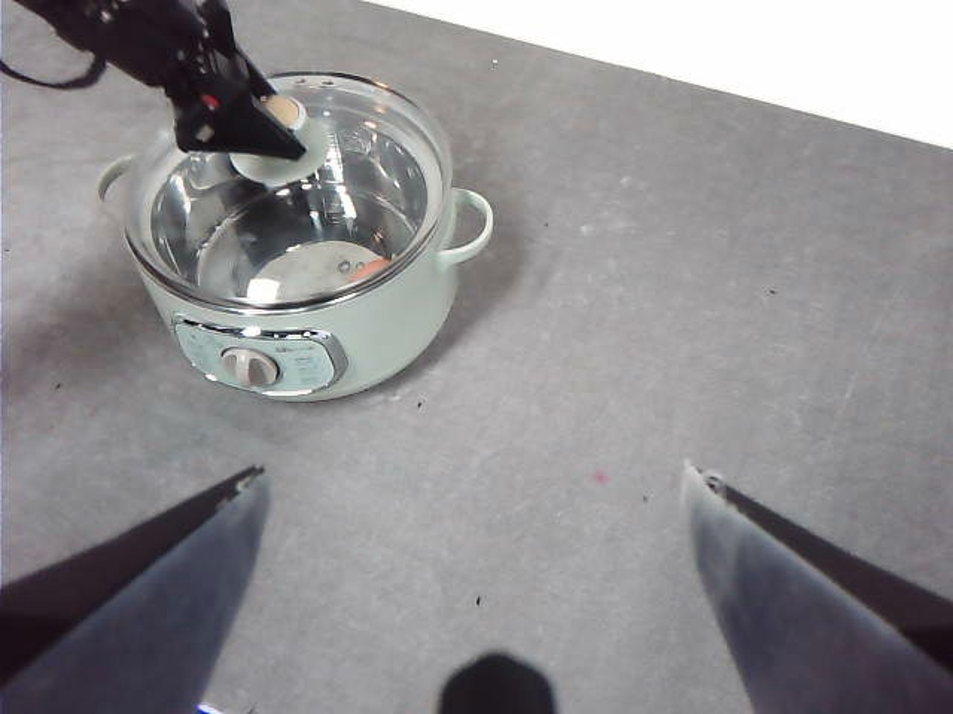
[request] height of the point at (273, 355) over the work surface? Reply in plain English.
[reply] Measured up from the work surface, the point at (273, 355) is at 9.6 centimetres.
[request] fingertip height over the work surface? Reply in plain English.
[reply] The fingertips are 36.5 centimetres off the work surface.
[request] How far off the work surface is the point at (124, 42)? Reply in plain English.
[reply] Measured up from the work surface, the point at (124, 42) is at 25.5 centimetres.
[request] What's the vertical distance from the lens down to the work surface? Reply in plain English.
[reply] The lens's height over the work surface is 49.2 centimetres.
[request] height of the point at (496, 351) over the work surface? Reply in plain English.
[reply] Relative to the work surface, the height of the point at (496, 351) is 0.0 centimetres.
